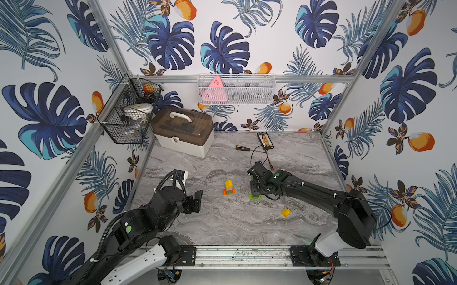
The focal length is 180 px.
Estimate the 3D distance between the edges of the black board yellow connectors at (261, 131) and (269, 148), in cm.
14.4
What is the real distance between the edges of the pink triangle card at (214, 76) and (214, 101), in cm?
12.5
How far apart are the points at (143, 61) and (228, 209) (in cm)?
85.6
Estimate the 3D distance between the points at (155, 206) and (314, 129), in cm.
116.4
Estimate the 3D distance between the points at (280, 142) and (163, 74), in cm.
80.8
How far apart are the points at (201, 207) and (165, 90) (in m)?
0.692
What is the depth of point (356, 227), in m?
0.436
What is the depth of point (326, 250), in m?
0.611
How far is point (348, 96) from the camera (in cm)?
101.3
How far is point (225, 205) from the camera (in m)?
0.910
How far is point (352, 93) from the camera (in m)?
0.996
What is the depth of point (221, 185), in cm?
97.9
